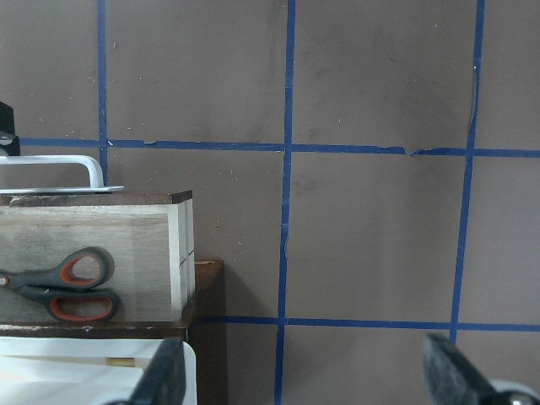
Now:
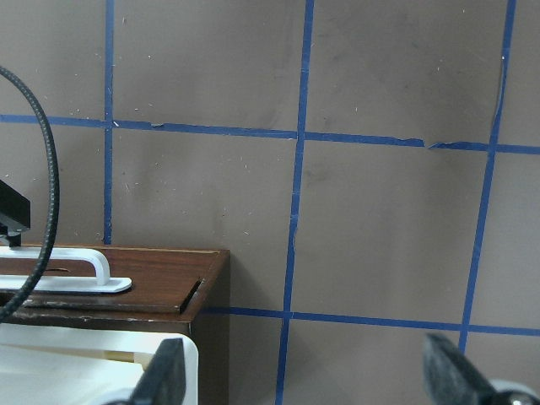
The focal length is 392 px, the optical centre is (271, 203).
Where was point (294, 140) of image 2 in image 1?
[282, 152]
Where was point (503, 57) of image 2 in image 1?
[475, 67]
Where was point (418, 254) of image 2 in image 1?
[405, 257]
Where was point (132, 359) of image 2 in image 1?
[133, 364]
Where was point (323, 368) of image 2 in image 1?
[319, 372]
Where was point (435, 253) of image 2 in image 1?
[422, 255]
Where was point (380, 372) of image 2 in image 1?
[375, 373]
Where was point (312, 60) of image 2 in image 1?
[295, 76]
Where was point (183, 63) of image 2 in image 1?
[173, 83]
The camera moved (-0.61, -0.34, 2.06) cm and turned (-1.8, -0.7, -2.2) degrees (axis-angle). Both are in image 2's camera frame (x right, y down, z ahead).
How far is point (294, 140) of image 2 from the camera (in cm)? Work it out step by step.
In image 1: (282, 152)
Lens distortion: small
Corrected for the turn = (282, 152) rotated by (1.8, 0.7, 2.2) degrees = (289, 140)
Disparity in x = 289 - 294 = -5 px, too small to triangulate
Depth ≈ 49.1 cm
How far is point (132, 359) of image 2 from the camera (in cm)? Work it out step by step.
In image 1: (133, 364)
Lens distortion: small
Corrected for the turn = (133, 364) rotated by (1.8, 0.7, 2.2) degrees = (134, 344)
Disparity in y = 344 - 359 = -15 px
Pixels from centre = 344 - 203 = 141 px
Depth = (focal length * move down - pixels from centre * move ahead) / disparity = (392 * (-0.34) - 141 * 2.06) / (-15) = (-133.28 - 290.46) / (-15) = -423.74 / (-15) = 28.2 cm
